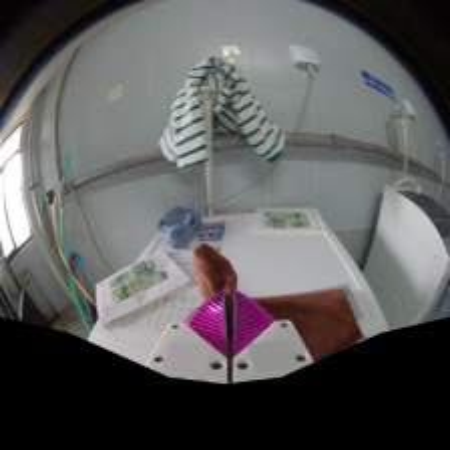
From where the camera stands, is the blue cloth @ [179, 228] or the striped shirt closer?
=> the striped shirt
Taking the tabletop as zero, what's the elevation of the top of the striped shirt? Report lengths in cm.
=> 48.0 centimetres
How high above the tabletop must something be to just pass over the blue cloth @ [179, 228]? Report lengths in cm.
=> 5.1 centimetres
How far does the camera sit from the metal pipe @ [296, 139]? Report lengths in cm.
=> 47.6 centimetres
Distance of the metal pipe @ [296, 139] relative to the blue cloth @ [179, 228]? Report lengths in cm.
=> 46.4 centimetres
